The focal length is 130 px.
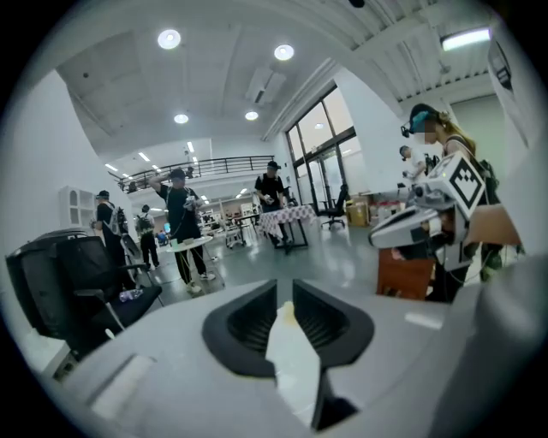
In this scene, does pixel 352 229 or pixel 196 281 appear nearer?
pixel 196 281

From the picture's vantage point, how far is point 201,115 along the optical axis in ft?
14.04

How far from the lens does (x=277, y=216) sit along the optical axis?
2.00 m

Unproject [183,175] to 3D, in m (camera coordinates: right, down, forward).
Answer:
(-1.332, -0.563, 1.496)

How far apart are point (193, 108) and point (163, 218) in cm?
527.7

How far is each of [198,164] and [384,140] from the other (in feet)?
23.42

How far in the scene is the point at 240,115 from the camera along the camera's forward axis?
5.01 metres

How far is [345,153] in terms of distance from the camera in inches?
149.07

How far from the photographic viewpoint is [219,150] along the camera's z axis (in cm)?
571.2

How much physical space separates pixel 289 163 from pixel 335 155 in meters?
2.35

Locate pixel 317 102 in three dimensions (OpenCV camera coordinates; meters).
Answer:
(1.397, -4.359, 3.865)

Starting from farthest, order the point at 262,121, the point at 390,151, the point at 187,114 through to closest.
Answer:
1. the point at 262,121
2. the point at 187,114
3. the point at 390,151

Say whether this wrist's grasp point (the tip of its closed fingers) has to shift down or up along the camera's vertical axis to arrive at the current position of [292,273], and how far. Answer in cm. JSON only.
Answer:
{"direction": "down", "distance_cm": 70.7}

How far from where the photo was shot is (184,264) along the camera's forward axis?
1.42 meters

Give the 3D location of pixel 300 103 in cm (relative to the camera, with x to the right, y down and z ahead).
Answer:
(80.7, -444.4, 410.5)

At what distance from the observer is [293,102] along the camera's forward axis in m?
4.10

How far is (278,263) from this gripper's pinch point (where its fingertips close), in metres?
2.06

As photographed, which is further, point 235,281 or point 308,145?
point 308,145

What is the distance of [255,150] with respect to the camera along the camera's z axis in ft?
20.80

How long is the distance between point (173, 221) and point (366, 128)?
4543 mm

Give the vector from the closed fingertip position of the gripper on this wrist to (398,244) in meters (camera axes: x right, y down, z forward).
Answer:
(0.144, -0.017, 0.021)

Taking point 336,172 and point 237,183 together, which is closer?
point 336,172

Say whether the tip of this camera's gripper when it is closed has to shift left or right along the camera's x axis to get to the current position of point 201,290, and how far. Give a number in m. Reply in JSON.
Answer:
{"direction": "left", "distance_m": 1.091}

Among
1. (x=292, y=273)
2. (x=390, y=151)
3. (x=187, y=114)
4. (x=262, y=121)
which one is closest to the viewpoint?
(x=292, y=273)

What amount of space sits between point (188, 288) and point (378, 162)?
181.47 inches

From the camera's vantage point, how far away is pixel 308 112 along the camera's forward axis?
4420 millimetres

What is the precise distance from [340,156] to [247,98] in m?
4.44
